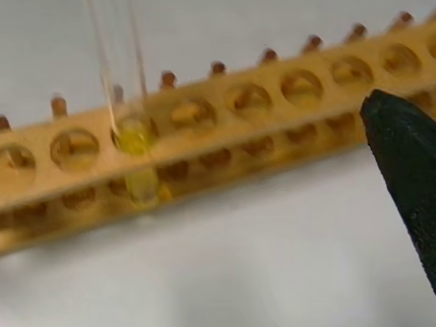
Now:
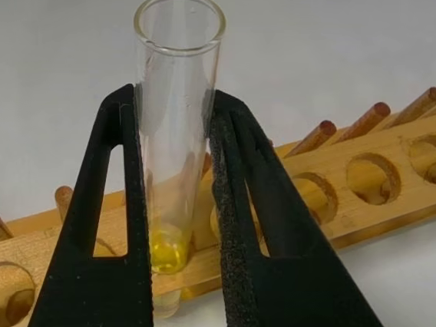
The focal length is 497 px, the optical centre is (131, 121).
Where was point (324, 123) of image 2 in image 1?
[268, 51]
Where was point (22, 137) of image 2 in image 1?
[25, 80]
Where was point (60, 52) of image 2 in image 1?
[57, 11]
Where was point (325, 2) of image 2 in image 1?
out of view
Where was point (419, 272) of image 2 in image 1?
[357, 185]
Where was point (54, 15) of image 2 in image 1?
out of view
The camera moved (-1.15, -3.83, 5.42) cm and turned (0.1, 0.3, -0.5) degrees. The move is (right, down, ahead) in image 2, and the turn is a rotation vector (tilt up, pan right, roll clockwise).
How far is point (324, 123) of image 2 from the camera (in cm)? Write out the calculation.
In image 1: (268, 51)
Lens distortion: small
With the camera's turn undone = (268, 51) rotated by (-0.1, -0.3, 0.5) degrees = (266, 53)
Parallax in y = 53 - 123 = -70 px
Pixels from centre = 53 - 121 = -68 px
Depth = (focal length * move down - pixels from centre * move ahead) / parallax = (497 * (-3.83) - (-68) * 5.42) / (-70) = (-1903.51 - (-368.56)) / (-70) = -1534.95 / (-70) = 21.9 cm
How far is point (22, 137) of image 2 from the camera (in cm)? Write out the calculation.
In image 1: (25, 80)
Lens distortion: small
With the camera's turn undone = (25, 80) rotated by (-0.1, -0.3, 0.5) degrees = (23, 80)
Parallax in y = 80 - 137 = -57 px
Pixels from centre = 80 - 121 = -41 px
Depth = (focal length * move down - pixels from centre * move ahead) / parallax = (497 * (-3.83) - (-41) * 5.42) / (-57) = (-1903.51 - (-222.22)) / (-57) = -1681.29 / (-57) = 29.5 cm
